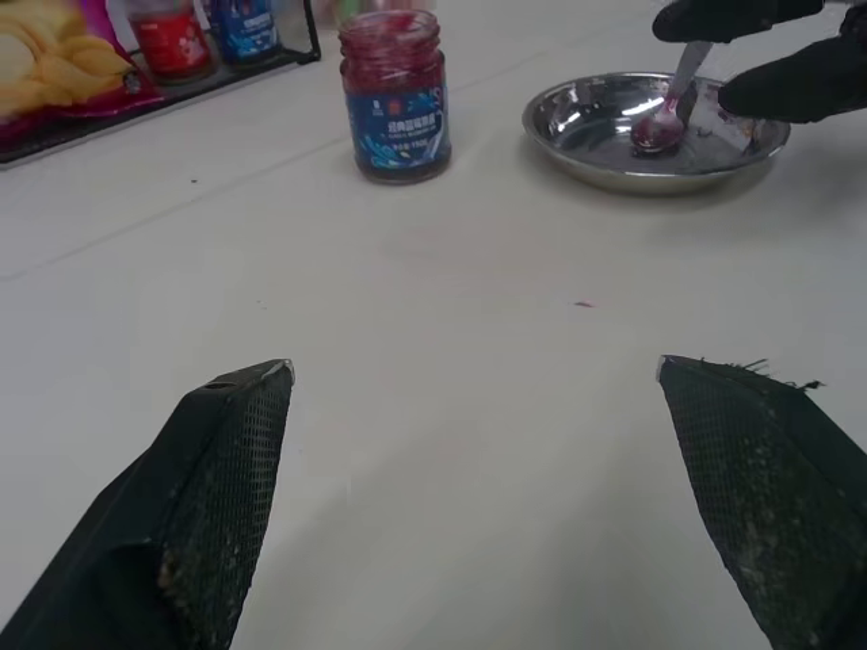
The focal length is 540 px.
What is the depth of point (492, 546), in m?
0.15
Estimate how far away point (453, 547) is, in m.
0.15
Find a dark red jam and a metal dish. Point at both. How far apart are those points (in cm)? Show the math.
Dark red jam: pixel (393, 68), depth ≈ 27.6 cm
Metal dish: pixel (579, 121), depth ≈ 34.8 cm
Gap across the image ≈ 11.6 cm
Depth gap = 34.8 − 27.6 = 7.2 cm
Straight-line distance = √(gap across the image² + depth gap²) = √(11.6² + 7.2²) = 13.7 cm
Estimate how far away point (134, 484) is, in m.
0.06
